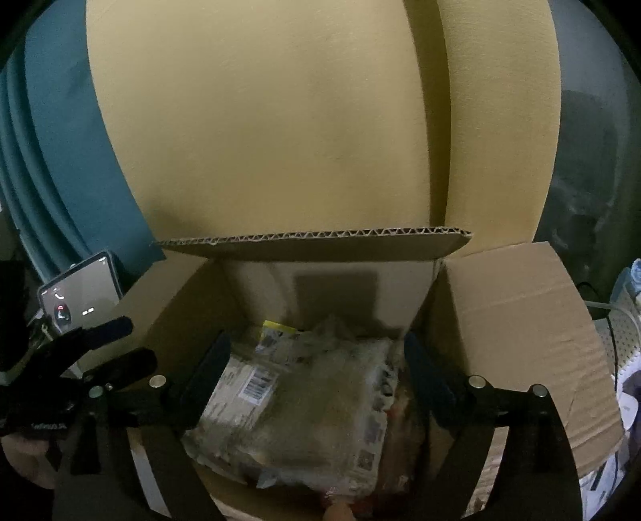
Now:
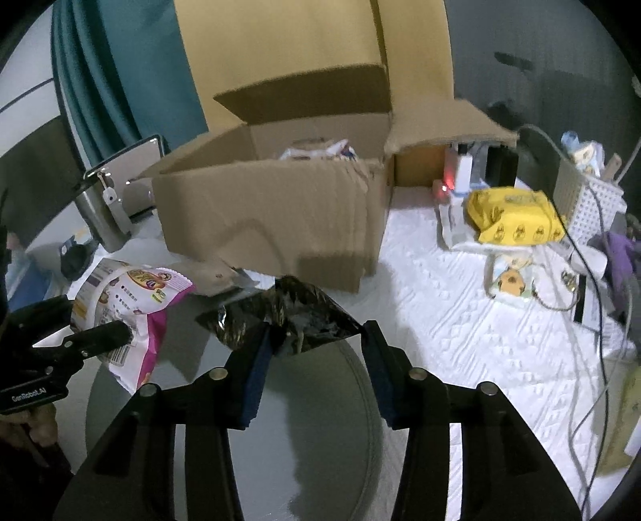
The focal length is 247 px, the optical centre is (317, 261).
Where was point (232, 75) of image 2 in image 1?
[181, 186]
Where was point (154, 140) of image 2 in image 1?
[103, 260]
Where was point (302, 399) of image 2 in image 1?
out of view
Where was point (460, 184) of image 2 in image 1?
hidden
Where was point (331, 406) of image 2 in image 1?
out of view
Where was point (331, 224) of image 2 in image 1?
out of view
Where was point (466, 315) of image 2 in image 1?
out of view
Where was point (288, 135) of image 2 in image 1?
[280, 281]
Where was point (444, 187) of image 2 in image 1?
hidden
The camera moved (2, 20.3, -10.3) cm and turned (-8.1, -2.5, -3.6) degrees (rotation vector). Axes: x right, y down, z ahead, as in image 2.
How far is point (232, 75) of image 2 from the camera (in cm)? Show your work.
In image 1: (181, 186)
Lens distortion: too large to triangulate
Depth by eye: about 31.9 cm
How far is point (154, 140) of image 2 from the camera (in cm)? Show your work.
In image 1: (103, 260)
Lens distortion: too large to triangulate
Depth by eye: about 41.9 cm
